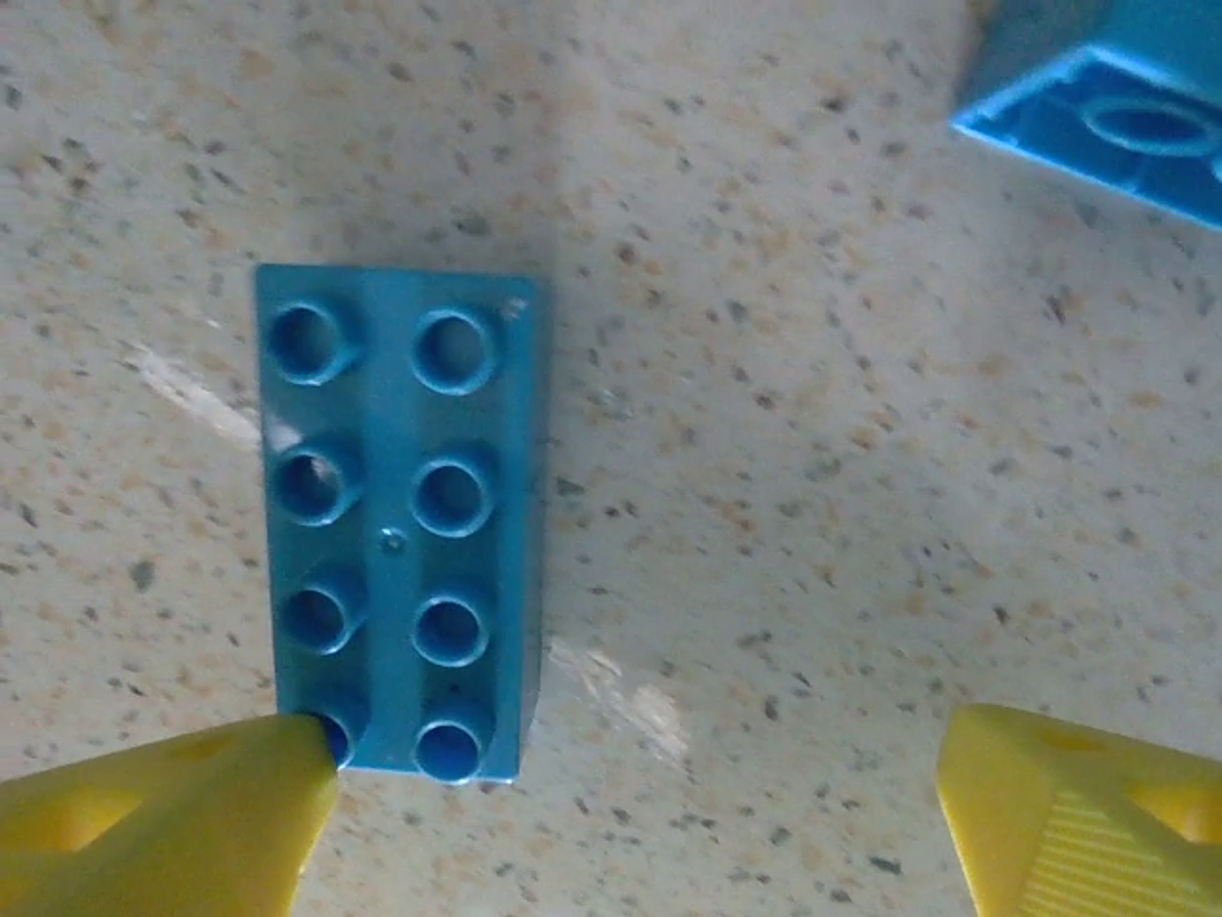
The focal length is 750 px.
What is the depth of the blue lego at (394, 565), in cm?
9.0
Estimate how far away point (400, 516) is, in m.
0.085
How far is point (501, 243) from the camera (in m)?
0.099
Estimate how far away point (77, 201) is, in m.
0.100
